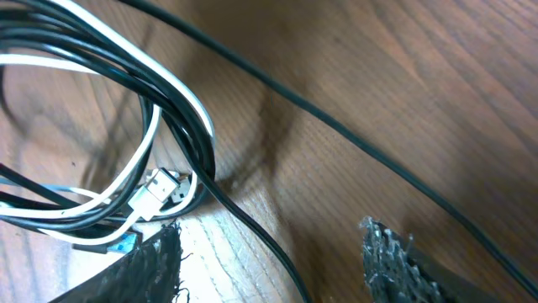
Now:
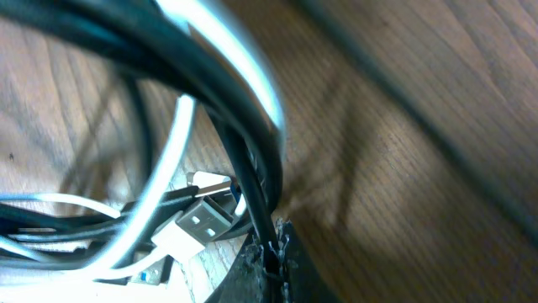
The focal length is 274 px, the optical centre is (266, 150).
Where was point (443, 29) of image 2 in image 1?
[380, 40]
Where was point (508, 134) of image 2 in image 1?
[430, 112]
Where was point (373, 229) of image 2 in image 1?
[337, 189]
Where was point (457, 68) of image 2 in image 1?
[392, 68]
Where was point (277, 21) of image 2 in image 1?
[257, 46]
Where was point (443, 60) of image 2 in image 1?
[381, 62]
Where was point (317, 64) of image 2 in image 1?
[289, 75]
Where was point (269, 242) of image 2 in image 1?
on the gripper
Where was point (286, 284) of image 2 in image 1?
on the gripper
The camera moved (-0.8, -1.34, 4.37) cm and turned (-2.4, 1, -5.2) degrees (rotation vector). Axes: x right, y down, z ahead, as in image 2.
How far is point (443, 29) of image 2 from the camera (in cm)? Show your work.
In image 1: (380, 40)
Lens distortion: small
Corrected for the turn = (380, 40) rotated by (2.4, -1, 5.2) degrees = (386, 38)
Parallax in x = 386 - 443 = -57 px
Pixels from centre = 386 - 266 = 120 px
Depth = (focal length * move right - pixels from centre * move ahead) / parallax = (274 * (-0.8) - 120 * 4.37) / (-57) = (-219.2 - 524.4) / (-57) = -743.6 / (-57) = 13.0 cm
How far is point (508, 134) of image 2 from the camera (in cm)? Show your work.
In image 1: (430, 112)
Lens distortion: small
Corrected for the turn = (430, 112) rotated by (2.4, -1, 5.2) degrees = (428, 115)
Parallax in x = 428 - 508 = -80 px
Pixels from centre = 428 - 266 = 162 px
Depth = (focal length * move right - pixels from centre * move ahead) / parallax = (274 * (-0.8) - 162 * 4.37) / (-80) = (-219.2 - 707.94) / (-80) = -927.14 / (-80) = 11.6 cm
